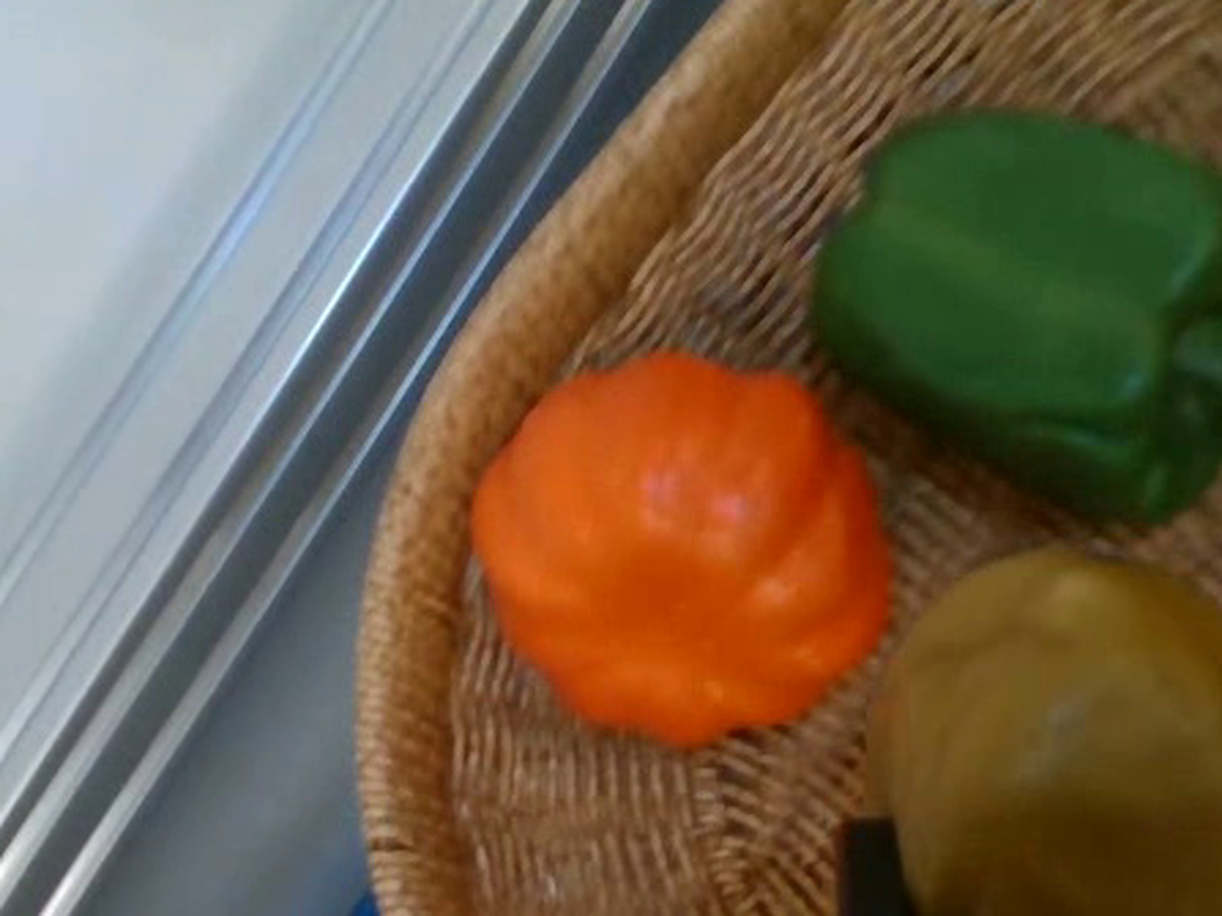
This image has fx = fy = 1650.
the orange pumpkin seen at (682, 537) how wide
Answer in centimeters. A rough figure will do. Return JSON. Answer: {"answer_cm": 8}
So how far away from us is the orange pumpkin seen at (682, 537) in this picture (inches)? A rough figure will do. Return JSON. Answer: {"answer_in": 12}
